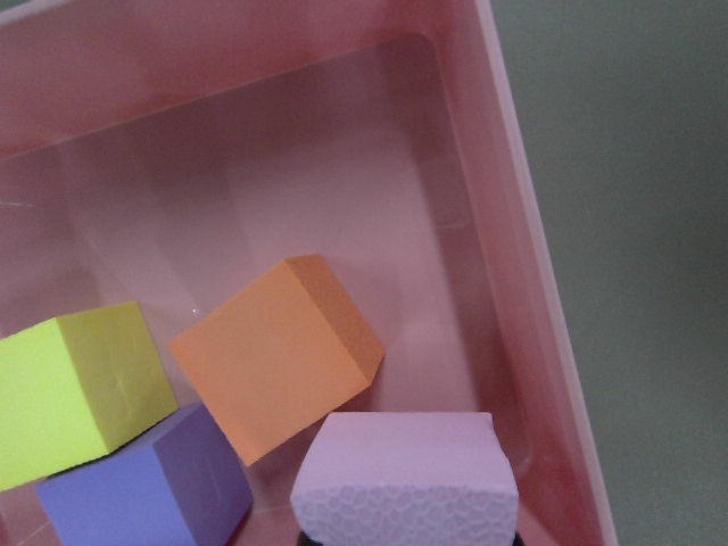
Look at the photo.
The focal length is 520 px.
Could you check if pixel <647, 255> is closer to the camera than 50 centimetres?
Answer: Yep.
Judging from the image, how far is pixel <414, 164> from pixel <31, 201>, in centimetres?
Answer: ~21.1 centimetres.
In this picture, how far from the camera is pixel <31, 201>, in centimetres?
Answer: ~28.8 centimetres.
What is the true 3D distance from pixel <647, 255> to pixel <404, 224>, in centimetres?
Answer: ~11.8 centimetres.
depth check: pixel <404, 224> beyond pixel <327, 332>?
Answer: Yep.
